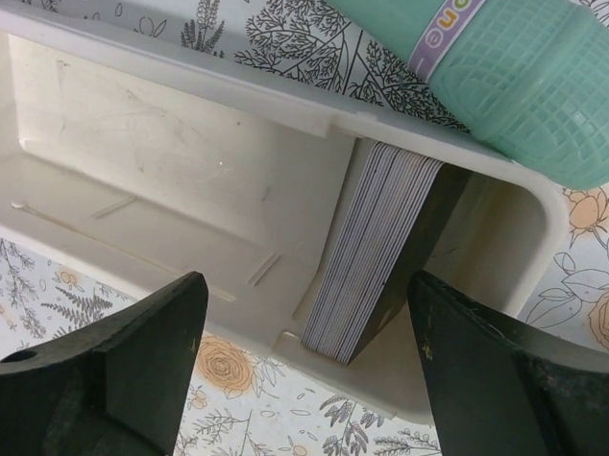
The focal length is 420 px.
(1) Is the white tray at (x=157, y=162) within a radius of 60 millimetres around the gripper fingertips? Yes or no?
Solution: No
